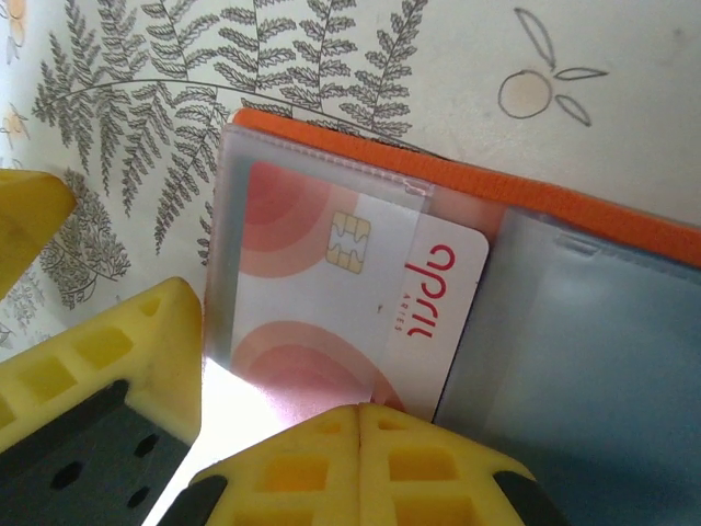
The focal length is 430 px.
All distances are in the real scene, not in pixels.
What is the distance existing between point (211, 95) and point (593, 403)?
0.110 metres

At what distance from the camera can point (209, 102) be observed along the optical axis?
0.364 feet

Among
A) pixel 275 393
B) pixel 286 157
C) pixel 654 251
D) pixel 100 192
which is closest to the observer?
pixel 654 251

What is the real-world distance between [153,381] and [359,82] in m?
0.077

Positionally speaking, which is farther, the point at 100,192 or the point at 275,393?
the point at 100,192

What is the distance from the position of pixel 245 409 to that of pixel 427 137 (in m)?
0.091

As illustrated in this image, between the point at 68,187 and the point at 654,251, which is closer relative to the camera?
the point at 654,251

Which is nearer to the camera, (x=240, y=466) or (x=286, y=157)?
(x=240, y=466)

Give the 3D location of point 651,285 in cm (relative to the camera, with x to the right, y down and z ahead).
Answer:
(4.6, 0.4, 6.6)

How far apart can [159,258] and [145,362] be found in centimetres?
5.3

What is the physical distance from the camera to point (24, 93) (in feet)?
0.527

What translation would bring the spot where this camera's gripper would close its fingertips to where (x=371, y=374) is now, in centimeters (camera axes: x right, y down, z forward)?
(0.3, -1.1, 0.2)

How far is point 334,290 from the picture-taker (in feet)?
0.314

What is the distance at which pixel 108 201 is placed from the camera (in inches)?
5.71

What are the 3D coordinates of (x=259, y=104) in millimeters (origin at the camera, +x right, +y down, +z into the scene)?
(-23, -38, 103)

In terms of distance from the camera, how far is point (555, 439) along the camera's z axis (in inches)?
3.10

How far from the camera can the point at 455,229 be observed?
0.079 metres

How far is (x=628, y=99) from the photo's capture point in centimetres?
6.5

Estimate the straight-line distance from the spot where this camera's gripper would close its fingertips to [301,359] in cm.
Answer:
2.2

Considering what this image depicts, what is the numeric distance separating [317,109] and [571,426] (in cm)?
8.1

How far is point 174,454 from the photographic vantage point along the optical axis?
0.348ft

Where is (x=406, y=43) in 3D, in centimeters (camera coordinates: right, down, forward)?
(1.0, -4.2, 8.1)

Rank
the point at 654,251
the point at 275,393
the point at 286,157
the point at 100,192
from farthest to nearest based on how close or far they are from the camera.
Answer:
the point at 100,192 > the point at 275,393 > the point at 286,157 > the point at 654,251

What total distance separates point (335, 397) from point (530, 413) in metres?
0.045

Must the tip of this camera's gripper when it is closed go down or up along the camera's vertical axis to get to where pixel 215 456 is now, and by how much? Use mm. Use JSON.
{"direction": "down", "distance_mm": 27}

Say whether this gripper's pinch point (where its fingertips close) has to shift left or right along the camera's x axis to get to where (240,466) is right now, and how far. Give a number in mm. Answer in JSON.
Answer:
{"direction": "left", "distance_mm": 19}

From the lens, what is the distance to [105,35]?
0.421 feet
